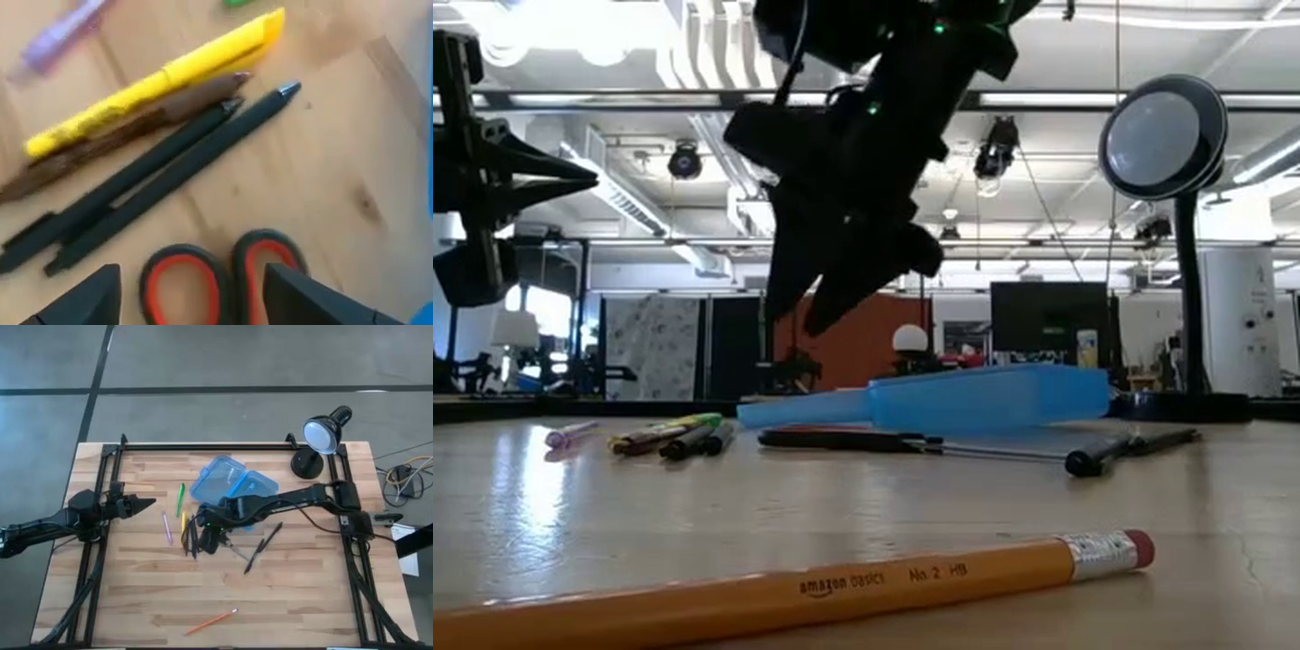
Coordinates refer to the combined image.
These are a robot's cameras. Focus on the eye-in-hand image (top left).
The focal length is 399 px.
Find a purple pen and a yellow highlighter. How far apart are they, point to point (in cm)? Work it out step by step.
Purple pen: pixel (62, 29), depth: about 19.9 cm
Yellow highlighter: pixel (155, 79), depth: about 18.3 cm
Offset in the image plane: about 5.7 cm
Depth offset = 19.9 - 18.3 = 1.6 cm
Straight-line distance = sqrt(offset in the image plane^2 + depth offset^2) = sqrt(5.7^2 + 1.6^2) = 5.9 cm
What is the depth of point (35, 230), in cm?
18.3
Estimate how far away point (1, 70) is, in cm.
20.0
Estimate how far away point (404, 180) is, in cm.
17.6
